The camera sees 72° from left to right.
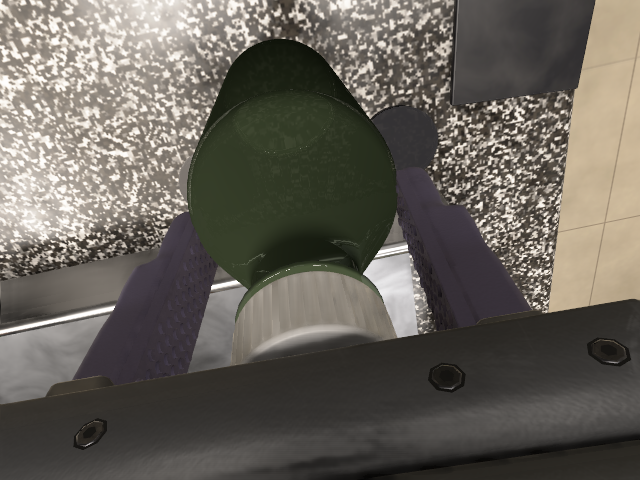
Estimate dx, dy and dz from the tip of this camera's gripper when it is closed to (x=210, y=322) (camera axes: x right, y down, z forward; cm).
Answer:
(-13.0, 11.1, 39.4)

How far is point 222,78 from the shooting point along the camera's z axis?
1.282ft

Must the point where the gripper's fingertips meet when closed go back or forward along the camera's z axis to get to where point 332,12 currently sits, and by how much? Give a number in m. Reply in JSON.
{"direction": "forward", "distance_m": 0.216}

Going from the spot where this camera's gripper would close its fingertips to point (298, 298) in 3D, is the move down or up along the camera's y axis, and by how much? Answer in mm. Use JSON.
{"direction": "down", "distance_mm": 19}

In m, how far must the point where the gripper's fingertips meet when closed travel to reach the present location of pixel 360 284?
0.07

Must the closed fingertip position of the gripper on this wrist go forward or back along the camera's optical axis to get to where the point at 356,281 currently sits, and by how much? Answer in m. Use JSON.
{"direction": "back", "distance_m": 0.068}

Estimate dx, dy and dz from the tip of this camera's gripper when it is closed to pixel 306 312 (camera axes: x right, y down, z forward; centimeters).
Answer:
(0.4, 2.1, -8.0)

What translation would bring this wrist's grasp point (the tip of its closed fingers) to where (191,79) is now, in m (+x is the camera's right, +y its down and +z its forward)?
(-0.108, -0.134, 0.237)

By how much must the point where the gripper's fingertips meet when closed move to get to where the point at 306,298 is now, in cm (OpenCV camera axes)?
(0.4, 1.9, -7.6)

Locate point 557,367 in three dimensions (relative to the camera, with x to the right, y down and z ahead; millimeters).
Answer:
(30, 16, 56)

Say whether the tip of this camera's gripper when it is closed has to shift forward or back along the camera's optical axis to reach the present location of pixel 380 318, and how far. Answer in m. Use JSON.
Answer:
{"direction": "back", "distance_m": 0.075}

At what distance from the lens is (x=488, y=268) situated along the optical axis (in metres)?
0.09

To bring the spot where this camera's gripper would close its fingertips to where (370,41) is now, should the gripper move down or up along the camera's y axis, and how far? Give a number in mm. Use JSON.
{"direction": "up", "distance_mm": 164}

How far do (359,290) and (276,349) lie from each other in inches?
0.80

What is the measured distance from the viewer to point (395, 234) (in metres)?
0.41

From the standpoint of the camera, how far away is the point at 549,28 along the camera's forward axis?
38.0cm

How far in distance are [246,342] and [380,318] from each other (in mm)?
24

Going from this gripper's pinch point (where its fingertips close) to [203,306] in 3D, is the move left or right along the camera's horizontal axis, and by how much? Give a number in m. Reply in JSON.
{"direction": "left", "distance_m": 0.029}

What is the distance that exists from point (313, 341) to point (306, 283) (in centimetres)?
1.3

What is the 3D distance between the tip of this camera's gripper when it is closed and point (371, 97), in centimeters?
29.1
